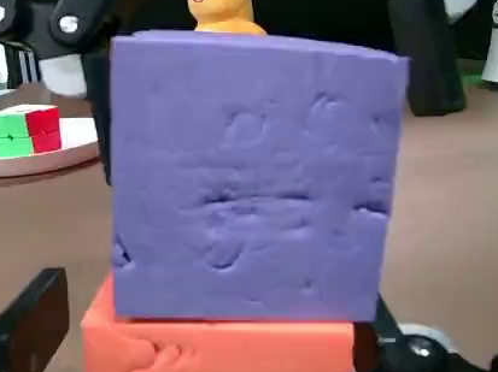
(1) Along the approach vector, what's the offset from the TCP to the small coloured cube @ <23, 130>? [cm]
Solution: 30.5 cm
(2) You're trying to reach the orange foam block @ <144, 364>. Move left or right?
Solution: Left
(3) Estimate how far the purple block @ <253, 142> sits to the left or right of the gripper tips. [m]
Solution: 0.013 m right
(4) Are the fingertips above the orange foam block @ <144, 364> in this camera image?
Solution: Yes
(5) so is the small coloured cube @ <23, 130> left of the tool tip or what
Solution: Yes
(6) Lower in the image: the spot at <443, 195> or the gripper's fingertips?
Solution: The gripper's fingertips
